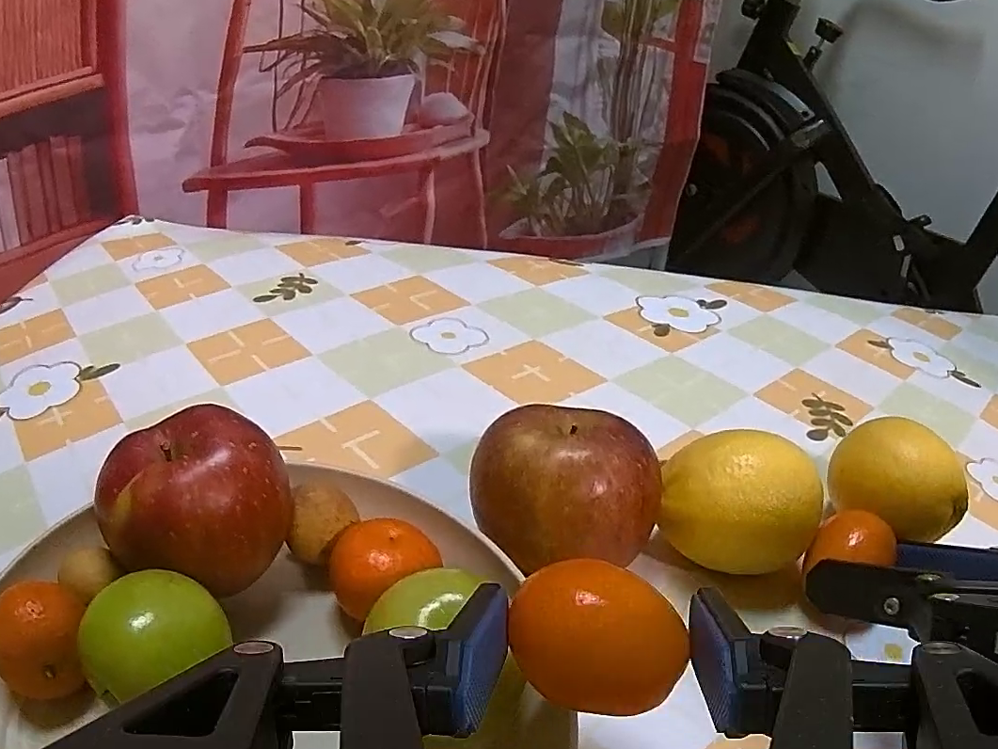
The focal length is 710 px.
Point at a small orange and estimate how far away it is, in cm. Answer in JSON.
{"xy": [595, 638], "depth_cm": 13.7}
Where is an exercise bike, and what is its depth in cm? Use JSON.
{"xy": [757, 217], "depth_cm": 135.6}
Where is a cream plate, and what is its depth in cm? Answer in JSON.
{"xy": [522, 748], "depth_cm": 17.7}
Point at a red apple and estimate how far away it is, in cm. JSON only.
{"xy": [193, 494], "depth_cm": 17.7}
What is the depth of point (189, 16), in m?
0.559
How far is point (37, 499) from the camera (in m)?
0.229
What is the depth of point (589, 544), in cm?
22.1
